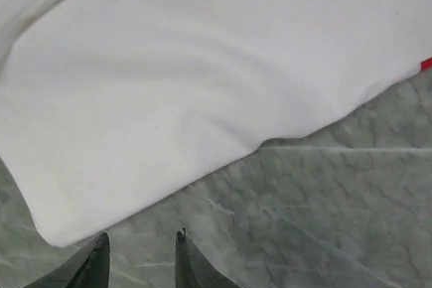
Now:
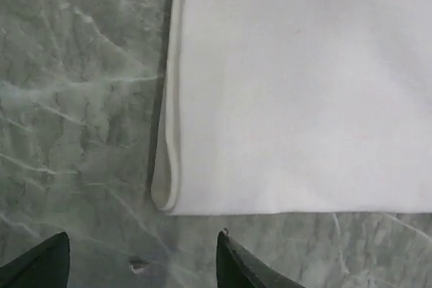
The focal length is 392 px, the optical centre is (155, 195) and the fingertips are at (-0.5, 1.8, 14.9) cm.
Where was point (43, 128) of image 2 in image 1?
out of view
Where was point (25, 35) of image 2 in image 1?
out of view
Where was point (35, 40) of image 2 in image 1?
out of view
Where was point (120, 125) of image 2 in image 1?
[1, 190]
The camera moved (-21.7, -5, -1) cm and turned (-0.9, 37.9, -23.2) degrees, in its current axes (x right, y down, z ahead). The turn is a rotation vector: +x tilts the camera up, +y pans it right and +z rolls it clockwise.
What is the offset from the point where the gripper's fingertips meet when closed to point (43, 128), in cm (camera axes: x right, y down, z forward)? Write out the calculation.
Match in image 1: out of view, so can't triangulate
Estimated depth ≈ 15.1 cm
Right of the camera = (x − centre x) × depth ÷ focal length = (43 − 155) × 15.1 ÷ 392 = -4.3 cm
Down from the camera = (y − centre y) × depth ÷ focal length = (128 − 195) × 15.1 ÷ 392 = -2.6 cm
Offset = (right, down, depth) − fingertips = (-4.3, -2.6, 15.1) − (-0.5, 1.8, 14.9) = (-3.8, -4.4, 0.2) cm
Between the fingers? no
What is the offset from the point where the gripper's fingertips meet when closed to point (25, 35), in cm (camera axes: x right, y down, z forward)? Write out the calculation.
Match in image 1: out of view, so can't triangulate
Estimated depth ≈ 13.6 cm
Right of the camera = (x − centre x) × depth ÷ focal length = (25 − 155) × 13.6 ÷ 392 = -4.5 cm
Down from the camera = (y − centre y) × depth ÷ focal length = (35 − 195) × 13.6 ÷ 392 = -5.6 cm
Offset = (right, down, depth) − fingertips = (-4.5, -5.6, 13.6) − (-0.5, 1.8, 14.9) = (-4.0, -7.4, -1.3) cm
Between the fingers? no
